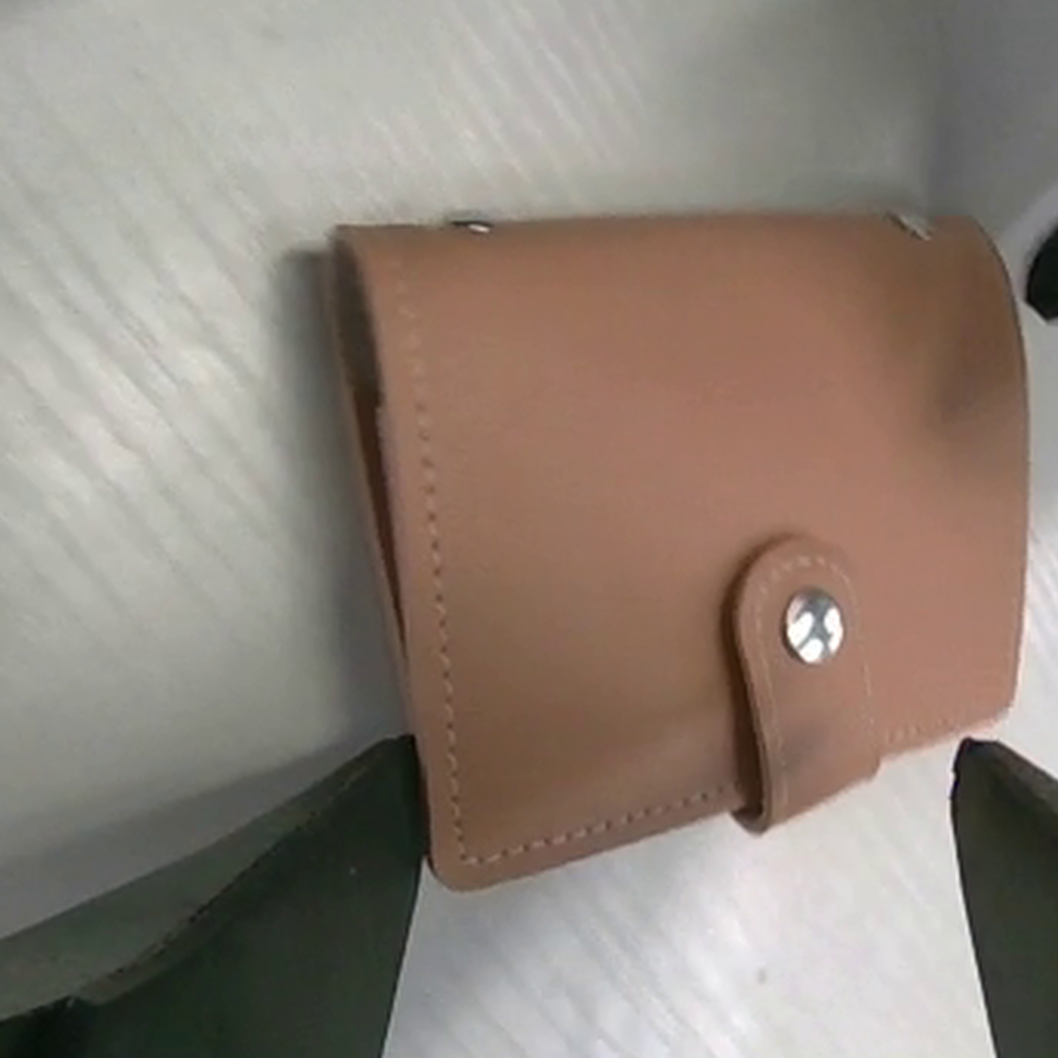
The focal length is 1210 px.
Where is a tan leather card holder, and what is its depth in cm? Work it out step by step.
Pixel: (699, 487)
Opposite edges: (657, 220), (767, 825)
Size in pixels = sqrt((767 - 657)^2 + (825 - 220)^2) = 615 px
Actual size ≈ 7.9 cm
Distance from the camera = focal length * actual size / size in pixels = 1210 * 7.9 / 615 = 15.5 cm
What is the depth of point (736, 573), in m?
0.154
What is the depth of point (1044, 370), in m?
0.214
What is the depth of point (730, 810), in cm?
15.9
